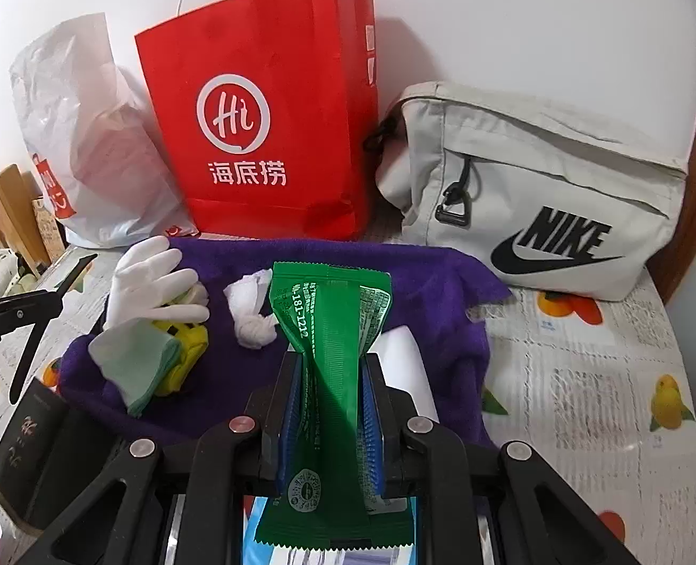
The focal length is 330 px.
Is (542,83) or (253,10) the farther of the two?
(542,83)

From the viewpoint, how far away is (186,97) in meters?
0.264

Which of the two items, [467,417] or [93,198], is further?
[93,198]

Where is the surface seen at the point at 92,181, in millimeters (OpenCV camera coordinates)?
(-298, -118, 283)

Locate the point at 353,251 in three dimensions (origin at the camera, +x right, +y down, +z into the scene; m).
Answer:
(0.005, -0.028, 0.304)

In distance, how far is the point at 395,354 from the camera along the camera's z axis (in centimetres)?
20.8

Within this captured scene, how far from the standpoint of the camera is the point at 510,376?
24.0 cm

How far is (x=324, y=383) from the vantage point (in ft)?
0.353

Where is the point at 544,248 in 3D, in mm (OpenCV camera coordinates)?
(179, -30, 258)

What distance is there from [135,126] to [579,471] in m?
0.603

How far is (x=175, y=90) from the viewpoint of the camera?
0.259 metres

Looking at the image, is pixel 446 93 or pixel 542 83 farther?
pixel 542 83

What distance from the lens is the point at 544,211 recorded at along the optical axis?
0.795 feet

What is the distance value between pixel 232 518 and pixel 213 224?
1.274ft

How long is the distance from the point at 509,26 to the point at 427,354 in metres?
0.359

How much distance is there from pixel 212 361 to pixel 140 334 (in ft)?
0.218

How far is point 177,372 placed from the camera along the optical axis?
0.703 ft

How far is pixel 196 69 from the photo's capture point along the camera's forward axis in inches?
9.45

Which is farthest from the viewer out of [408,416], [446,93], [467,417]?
[446,93]

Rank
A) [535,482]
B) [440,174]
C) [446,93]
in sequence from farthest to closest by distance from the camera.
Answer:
[440,174], [446,93], [535,482]

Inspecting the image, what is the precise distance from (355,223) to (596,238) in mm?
244

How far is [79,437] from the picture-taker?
160mm

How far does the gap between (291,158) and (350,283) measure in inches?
7.91
